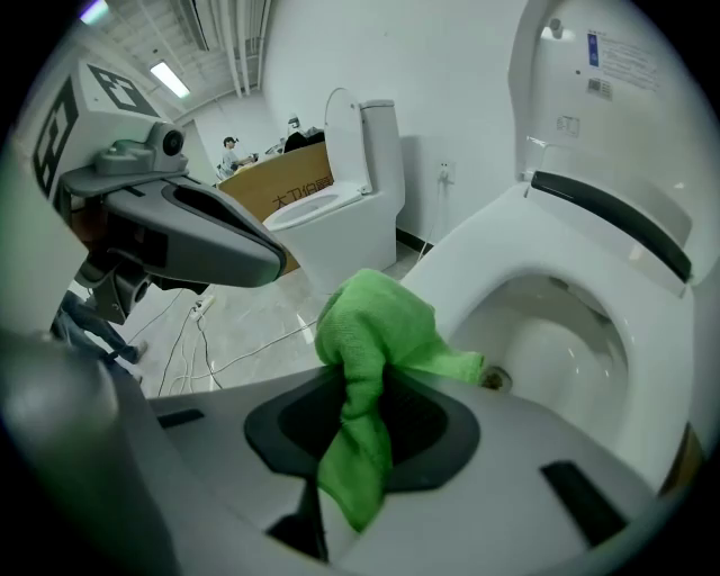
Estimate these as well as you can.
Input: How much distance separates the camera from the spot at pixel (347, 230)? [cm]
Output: 62.8
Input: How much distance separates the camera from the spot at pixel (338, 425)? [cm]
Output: 9.3
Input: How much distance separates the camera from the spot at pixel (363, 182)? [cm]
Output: 58.6
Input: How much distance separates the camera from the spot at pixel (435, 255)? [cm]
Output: 18.0
